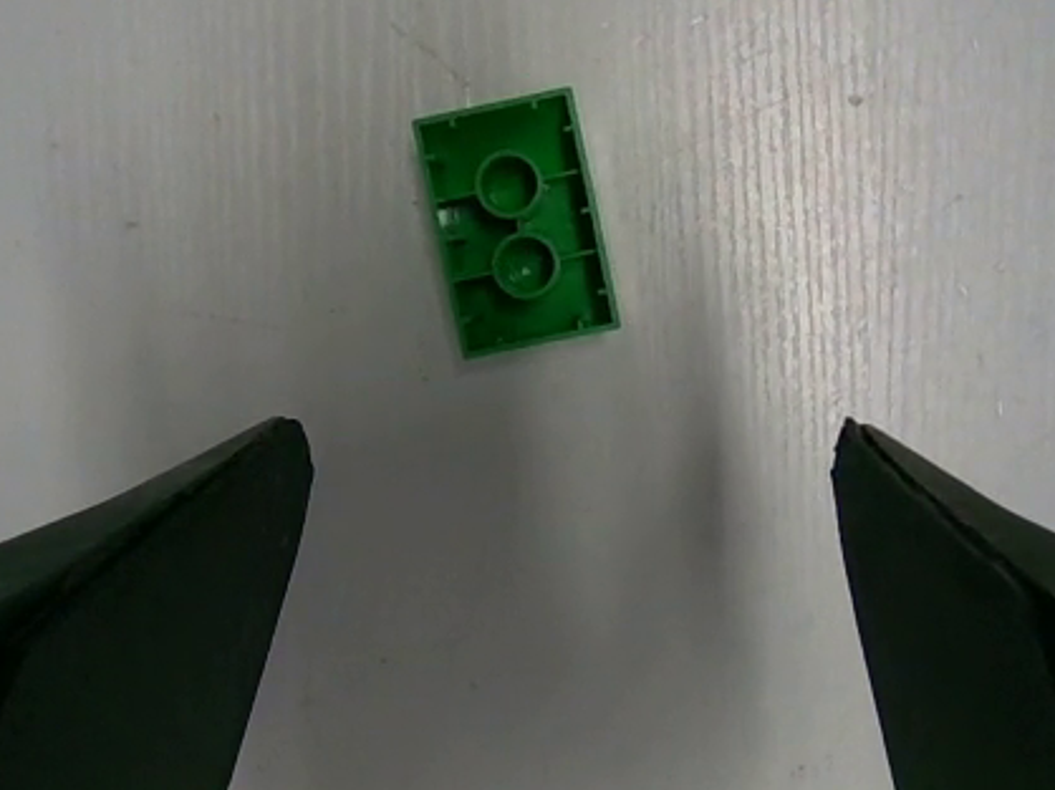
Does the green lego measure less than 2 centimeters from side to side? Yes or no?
No
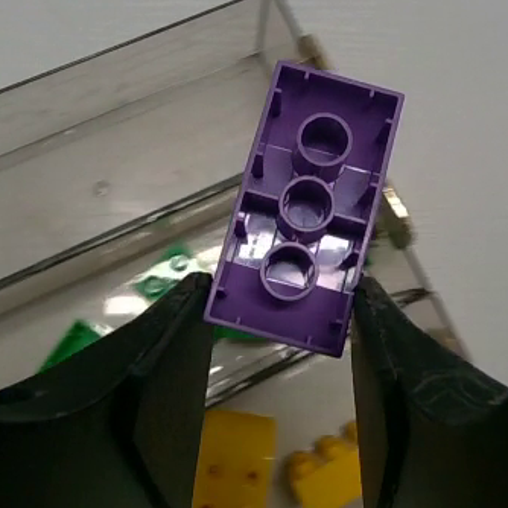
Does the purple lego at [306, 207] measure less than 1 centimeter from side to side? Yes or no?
No
